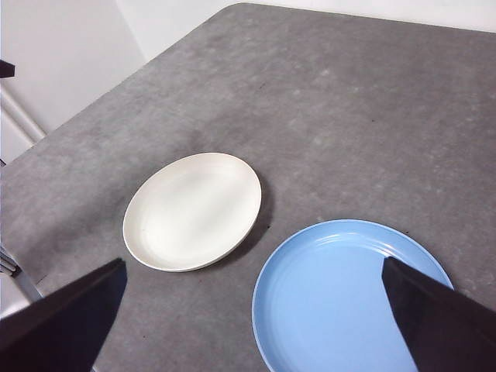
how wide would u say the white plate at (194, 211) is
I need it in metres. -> roughly 0.195 metres
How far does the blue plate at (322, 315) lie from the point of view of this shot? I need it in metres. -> roughly 0.367 metres
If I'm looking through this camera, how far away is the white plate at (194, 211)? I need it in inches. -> roughly 19.6 inches
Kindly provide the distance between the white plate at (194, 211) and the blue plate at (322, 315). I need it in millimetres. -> roughly 229 millimetres
